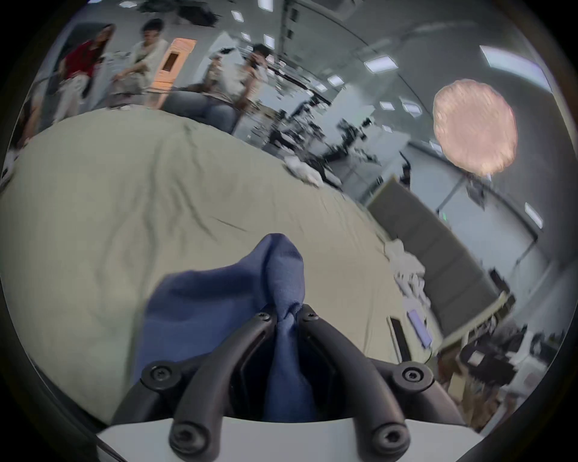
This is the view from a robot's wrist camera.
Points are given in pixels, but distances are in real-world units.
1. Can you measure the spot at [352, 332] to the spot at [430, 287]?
28.9 inches
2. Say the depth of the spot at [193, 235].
Somewhere near 10.8 inches.
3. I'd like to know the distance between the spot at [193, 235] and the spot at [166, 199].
My estimate is 4.3 inches.
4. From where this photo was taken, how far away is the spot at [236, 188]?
The camera is 18.4 inches from the spot at [236, 188].
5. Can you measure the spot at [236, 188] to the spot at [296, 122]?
Around 156.6 inches, point to point.
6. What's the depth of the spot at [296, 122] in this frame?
It's roughly 140.2 inches from the lens.
